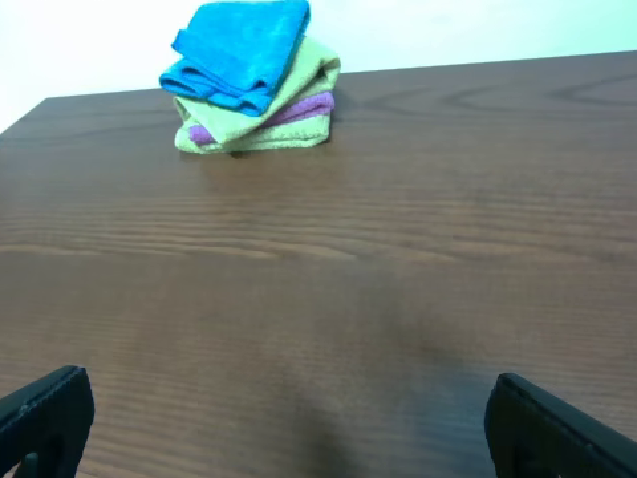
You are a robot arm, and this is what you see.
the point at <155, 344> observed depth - 0.283 m
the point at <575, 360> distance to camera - 0.249 m
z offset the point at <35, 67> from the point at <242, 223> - 0.277 m
